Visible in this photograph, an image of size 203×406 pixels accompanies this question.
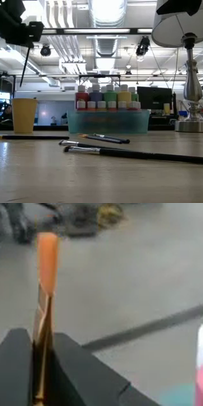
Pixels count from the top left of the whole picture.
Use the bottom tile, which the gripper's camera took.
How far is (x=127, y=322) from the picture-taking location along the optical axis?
2.002m

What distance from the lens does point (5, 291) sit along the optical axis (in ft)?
7.487

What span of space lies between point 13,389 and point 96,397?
0.047ft

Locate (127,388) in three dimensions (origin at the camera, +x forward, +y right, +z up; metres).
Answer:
(0.078, 0.004, -0.015)

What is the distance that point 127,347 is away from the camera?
185.2cm

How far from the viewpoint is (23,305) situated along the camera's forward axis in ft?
7.050

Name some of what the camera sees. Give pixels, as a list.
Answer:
- brush (40,331)

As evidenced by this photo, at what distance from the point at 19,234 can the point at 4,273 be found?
470 mm

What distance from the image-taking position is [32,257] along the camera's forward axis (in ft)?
8.576

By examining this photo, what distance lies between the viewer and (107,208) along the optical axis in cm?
311.0

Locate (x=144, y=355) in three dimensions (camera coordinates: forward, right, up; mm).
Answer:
(1810, 165, -207)

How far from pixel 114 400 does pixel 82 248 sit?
2631 millimetres

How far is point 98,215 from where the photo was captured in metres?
3.044

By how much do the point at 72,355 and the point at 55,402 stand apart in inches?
0.42

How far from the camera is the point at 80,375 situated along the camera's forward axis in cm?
8.1
